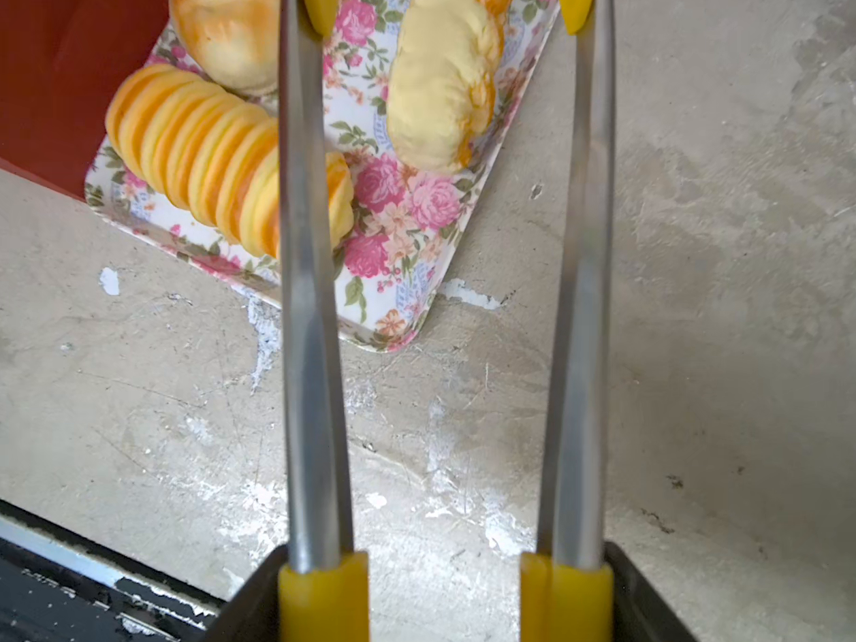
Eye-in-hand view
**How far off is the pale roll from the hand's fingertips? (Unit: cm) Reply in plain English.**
Distance is 19.9 cm.

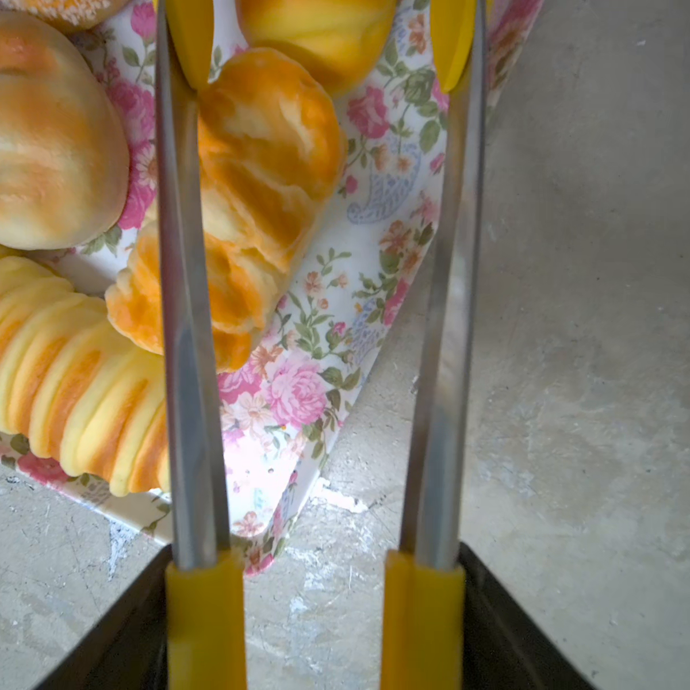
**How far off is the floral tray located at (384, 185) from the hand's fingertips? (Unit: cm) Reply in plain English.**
Distance is 14.3 cm.

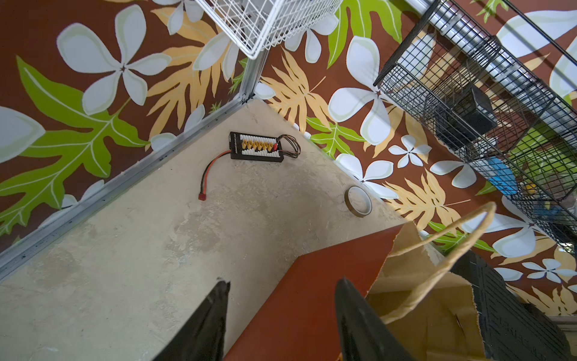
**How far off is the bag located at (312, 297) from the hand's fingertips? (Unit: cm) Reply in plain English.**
Distance is 15.6 cm.

